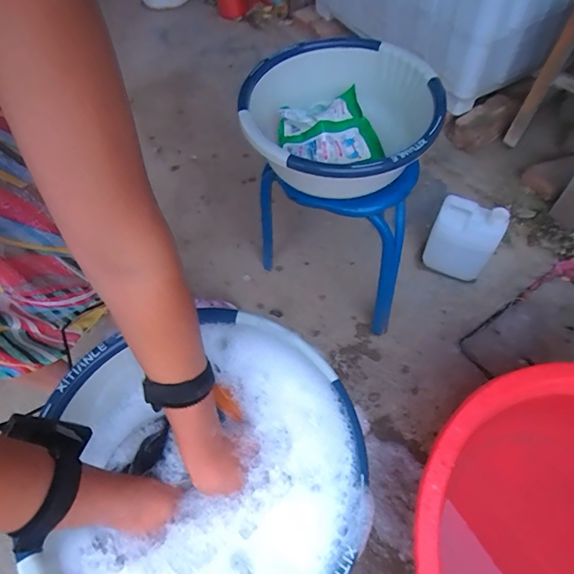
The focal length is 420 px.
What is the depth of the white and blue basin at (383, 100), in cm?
76.1
